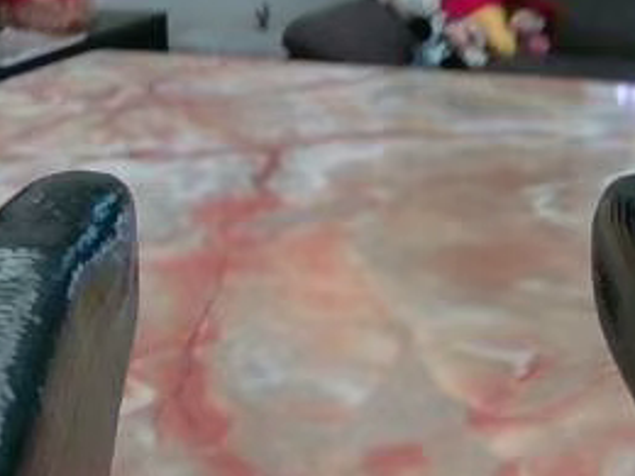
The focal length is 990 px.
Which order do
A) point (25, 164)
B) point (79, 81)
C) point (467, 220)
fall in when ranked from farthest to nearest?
point (79, 81), point (25, 164), point (467, 220)

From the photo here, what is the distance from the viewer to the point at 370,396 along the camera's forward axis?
15.04 inches

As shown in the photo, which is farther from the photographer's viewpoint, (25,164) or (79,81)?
(79,81)

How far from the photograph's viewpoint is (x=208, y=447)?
0.349 meters

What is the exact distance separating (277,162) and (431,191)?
0.359 ft

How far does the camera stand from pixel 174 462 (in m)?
0.341

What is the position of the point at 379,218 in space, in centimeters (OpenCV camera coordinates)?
(3.4, -1.1, 55.7)

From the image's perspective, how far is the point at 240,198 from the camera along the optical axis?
1.923ft

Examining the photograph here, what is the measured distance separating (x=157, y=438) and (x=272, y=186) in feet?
0.910

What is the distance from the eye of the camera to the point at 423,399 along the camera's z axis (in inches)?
15.06

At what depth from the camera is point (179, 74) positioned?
0.904 m

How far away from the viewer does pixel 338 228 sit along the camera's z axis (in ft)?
1.788

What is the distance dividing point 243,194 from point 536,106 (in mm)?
303

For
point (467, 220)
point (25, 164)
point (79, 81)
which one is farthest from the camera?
point (79, 81)

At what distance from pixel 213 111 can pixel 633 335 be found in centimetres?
70.4

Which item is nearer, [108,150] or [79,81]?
[108,150]

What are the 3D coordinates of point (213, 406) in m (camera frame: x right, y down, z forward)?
(-0.040, 0.064, 0.374)

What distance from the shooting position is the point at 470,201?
0.587m

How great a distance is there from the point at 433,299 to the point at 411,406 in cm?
9.3

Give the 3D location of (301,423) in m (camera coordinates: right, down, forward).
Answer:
(-0.006, 0.069, 0.365)

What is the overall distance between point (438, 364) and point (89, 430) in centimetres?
33.8

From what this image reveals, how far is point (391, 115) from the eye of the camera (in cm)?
76.3

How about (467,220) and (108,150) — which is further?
(108,150)
